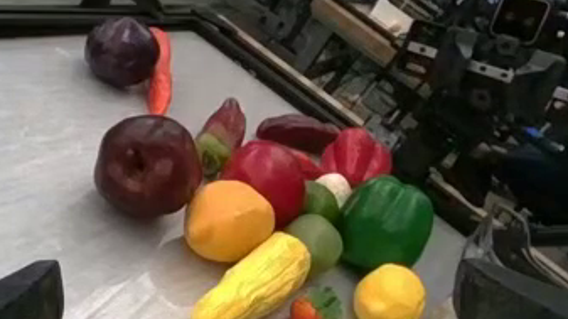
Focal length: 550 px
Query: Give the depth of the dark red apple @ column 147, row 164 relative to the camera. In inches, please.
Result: 12.9 inches
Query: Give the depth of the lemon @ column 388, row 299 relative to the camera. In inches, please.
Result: 15.7 inches
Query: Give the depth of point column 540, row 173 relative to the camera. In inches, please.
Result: 97.5 inches
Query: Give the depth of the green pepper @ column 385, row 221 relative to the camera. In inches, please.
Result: 17.6 inches
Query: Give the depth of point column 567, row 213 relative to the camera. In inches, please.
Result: 101.3 inches
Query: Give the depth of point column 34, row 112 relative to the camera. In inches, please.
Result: 15.4 inches
